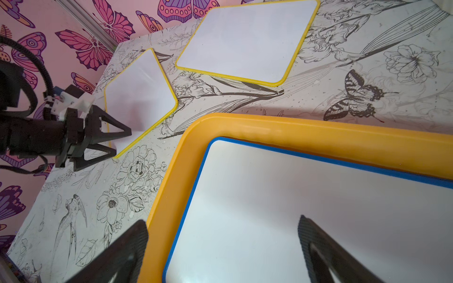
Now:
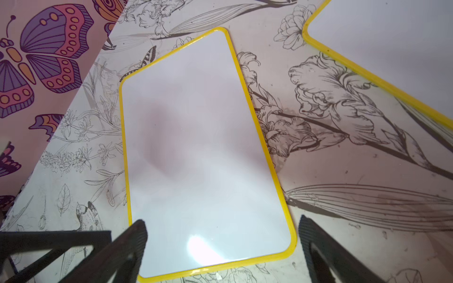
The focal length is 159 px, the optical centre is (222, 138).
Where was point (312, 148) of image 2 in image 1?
[182, 108]
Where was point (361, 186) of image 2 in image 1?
[201, 113]
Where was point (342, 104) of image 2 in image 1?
[192, 86]
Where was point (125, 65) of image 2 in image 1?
hidden
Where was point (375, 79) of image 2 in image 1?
[202, 71]
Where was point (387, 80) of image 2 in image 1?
[207, 70]
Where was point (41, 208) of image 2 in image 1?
[40, 218]
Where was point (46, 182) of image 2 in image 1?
[44, 201]
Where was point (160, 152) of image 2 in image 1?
[115, 146]
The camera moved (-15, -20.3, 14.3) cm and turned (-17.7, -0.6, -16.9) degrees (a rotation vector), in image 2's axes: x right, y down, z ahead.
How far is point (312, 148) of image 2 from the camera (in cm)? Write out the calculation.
In image 1: (182, 108)
Lens distortion: small
With the camera's turn undone = (182, 108) rotated by (17.7, 0.6, 16.9) degrees = (198, 41)
Shift in x = 198 − 312 = -114 px
Pixels from centre = 198 − 222 = -24 px
Depth = (focal length × move right − pixels from centre × move ahead) / shift = (159 × (-15) − (-24) × 14.3) / (-114) = (-2385 − (-343.2)) / (-114) = -2041.8 / (-114) = 17.9 cm
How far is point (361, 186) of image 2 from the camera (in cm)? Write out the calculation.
In image 1: (201, 113)
Lens distortion: small
With the camera's turn undone = (201, 113) rotated by (17.7, 0.6, 16.9) degrees = (217, 53)
Shift in x = 217 − 361 = -144 px
Pixels from centre = 217 − 222 = -5 px
Depth = (focal length × move right − pixels from centre × move ahead) / shift = (159 × (-15) − (-5) × 14.3) / (-144) = (-2385 − (-71.5)) / (-144) = -2313.5 / (-144) = 16.1 cm
